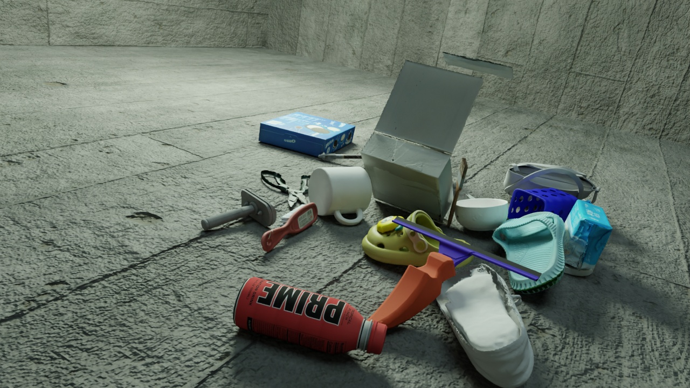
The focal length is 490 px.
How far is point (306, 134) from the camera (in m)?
1.374
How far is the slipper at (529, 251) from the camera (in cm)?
86.2
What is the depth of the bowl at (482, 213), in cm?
98.6
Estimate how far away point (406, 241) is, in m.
0.752
